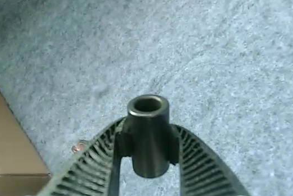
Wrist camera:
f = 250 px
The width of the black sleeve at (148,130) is 24 mm.
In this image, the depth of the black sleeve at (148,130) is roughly 106 mm.
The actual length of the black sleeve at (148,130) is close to 38 mm.
